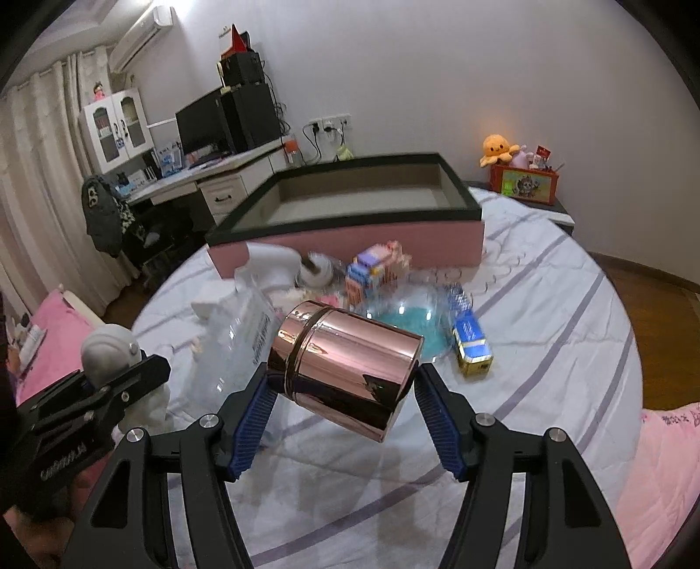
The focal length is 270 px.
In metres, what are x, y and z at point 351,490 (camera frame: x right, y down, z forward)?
(0.003, 0.101, 0.118)

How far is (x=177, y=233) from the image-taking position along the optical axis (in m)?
1.643

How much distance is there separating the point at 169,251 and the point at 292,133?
3.966 ft

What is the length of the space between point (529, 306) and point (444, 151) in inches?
51.78

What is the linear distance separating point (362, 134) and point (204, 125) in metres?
1.027

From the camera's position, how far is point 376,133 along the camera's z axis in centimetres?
124.4

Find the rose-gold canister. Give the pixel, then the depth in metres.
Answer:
[345,367], 0.089 metres

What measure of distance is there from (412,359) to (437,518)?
93 millimetres

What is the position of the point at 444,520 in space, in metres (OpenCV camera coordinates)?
(0.050, 0.110, 0.095)

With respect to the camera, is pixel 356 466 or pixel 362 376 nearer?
pixel 362 376

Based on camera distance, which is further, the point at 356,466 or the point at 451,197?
the point at 451,197

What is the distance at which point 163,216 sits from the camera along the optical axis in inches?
62.06

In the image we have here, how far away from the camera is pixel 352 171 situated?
1.348 ft

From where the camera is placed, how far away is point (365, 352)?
0.091 metres

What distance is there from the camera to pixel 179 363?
8.09 inches

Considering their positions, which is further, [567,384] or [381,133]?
[381,133]

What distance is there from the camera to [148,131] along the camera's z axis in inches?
62.36

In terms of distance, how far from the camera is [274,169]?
129.7 cm

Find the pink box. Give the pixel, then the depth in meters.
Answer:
(350, 238), 0.239 meters

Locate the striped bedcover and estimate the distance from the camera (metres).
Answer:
[546,306], 0.181 metres
